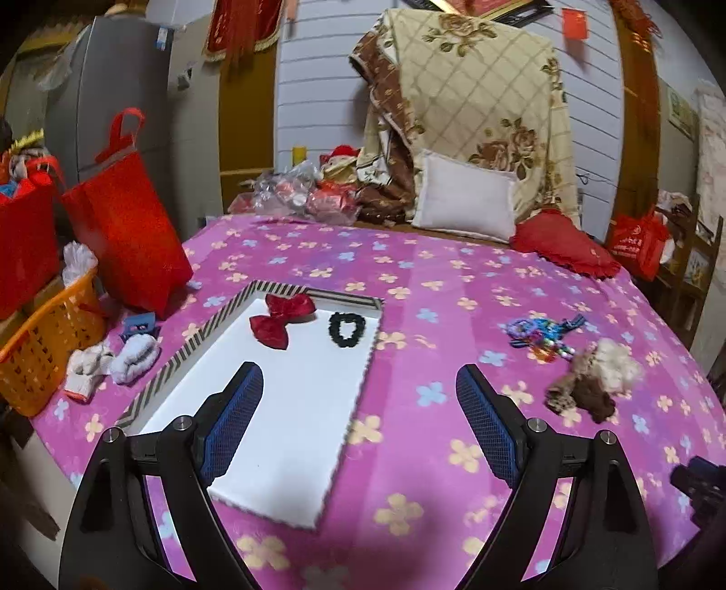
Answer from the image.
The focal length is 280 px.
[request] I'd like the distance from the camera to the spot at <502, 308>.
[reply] 0.478 m.
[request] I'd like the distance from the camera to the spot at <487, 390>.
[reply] 0.089 m.
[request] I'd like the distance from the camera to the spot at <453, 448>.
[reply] 0.245 m.
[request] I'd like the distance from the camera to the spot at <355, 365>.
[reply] 0.347 m.
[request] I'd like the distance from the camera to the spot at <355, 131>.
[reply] 1.108 m.
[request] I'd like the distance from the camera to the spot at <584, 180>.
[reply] 0.939 m.
